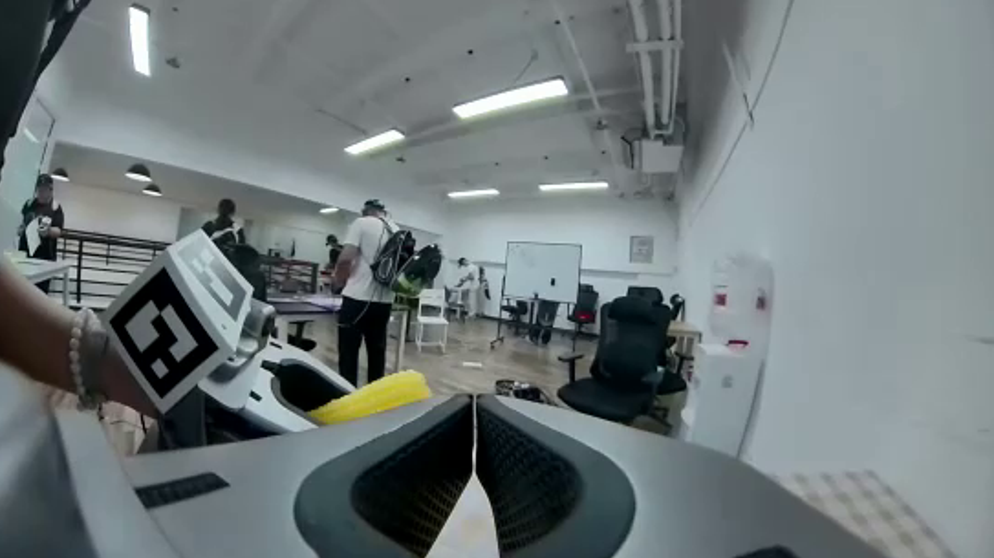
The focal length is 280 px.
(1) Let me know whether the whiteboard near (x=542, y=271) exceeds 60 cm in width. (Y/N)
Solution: Y
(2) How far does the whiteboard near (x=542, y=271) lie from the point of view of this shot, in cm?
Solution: 414.5
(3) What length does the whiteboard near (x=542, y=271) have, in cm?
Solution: 114.9
